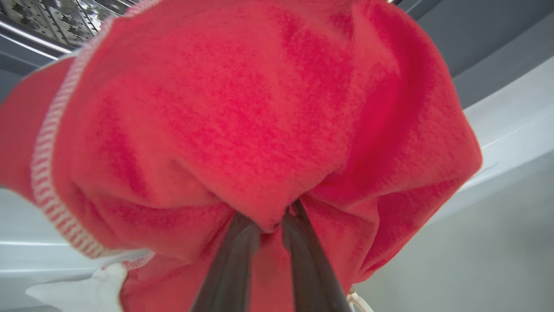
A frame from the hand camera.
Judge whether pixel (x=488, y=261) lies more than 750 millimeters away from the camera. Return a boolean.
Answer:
False
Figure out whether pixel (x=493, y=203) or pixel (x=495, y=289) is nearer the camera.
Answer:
pixel (x=495, y=289)
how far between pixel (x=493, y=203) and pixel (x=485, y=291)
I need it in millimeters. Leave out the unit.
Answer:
274
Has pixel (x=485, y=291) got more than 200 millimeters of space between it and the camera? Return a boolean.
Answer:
True
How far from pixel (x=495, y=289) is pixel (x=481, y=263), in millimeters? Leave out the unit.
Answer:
54
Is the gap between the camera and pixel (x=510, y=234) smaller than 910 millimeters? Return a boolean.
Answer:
True
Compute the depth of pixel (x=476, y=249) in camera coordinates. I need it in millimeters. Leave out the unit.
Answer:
474
